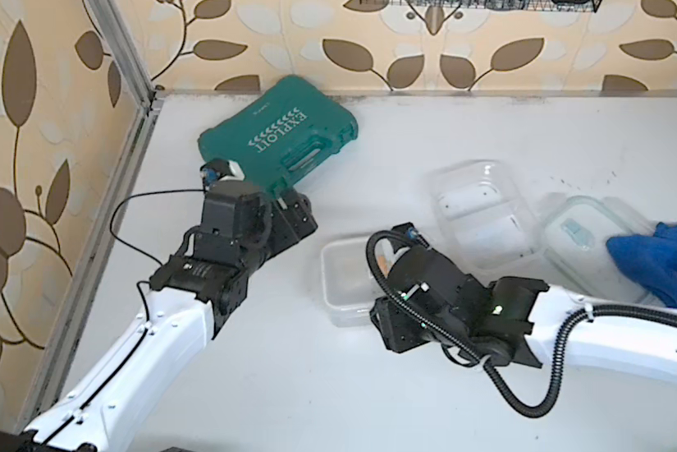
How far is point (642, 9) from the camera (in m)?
1.110
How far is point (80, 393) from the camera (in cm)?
46.6
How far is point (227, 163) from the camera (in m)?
0.786
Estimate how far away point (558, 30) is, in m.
1.151
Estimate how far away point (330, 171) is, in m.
1.122
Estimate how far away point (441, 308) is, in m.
0.628
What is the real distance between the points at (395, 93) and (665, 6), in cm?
53.8
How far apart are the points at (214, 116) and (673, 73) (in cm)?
92.7
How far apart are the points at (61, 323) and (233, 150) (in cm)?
38.8
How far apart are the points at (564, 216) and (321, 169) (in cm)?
44.0
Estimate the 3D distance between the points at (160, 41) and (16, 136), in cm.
36.6
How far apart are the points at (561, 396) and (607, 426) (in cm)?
44.5
